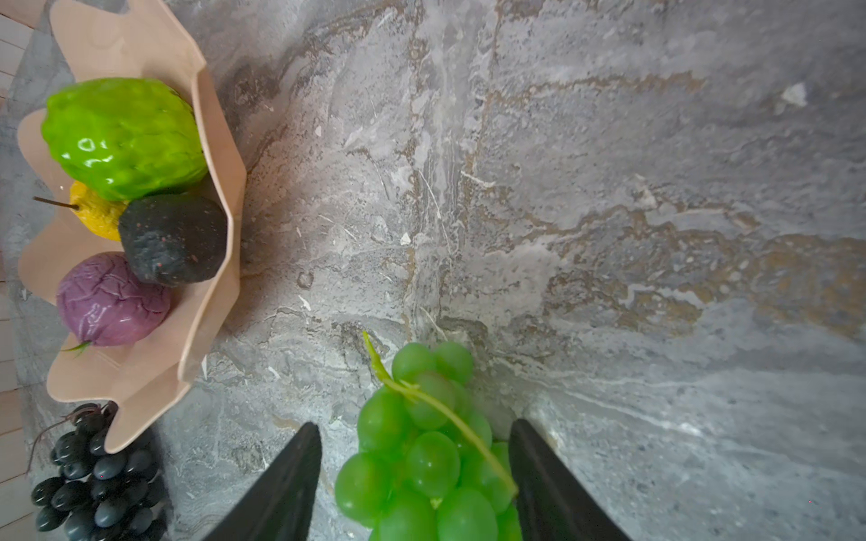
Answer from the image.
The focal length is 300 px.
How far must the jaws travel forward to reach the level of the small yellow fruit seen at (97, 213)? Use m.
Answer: 0.131
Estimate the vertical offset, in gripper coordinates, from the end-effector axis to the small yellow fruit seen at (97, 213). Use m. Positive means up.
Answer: +0.027
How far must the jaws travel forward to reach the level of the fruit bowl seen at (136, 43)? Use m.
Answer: 0.169
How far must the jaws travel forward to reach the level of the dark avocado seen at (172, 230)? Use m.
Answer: 0.095
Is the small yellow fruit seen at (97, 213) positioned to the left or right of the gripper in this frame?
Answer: left
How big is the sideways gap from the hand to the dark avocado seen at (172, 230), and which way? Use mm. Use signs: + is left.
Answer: +127
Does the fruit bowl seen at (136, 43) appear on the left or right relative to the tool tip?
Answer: left
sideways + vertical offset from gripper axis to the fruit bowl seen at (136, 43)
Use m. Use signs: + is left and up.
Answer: [+0.170, +0.119]
